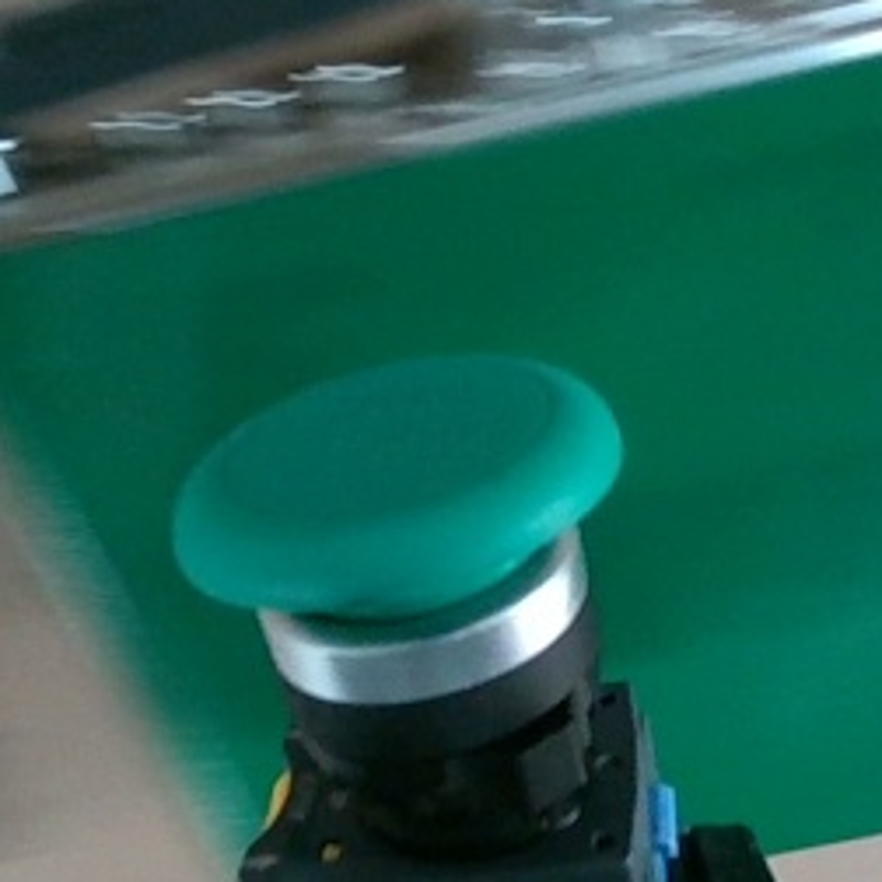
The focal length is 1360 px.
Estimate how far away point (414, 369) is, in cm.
13.4
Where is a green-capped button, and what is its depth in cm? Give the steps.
Position in the image: (397, 488)
Endpoints: (178, 545), (616, 436)
Size in the image = √((616 - 178)² + (545 - 436)²) = 451 px
Physical size ≈ 3.9 cm
Distance = focal length × physical size / size in the image = 1360 × 3.9 / 451 = 11.8 cm
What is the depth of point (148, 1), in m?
0.191
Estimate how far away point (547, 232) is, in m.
0.192
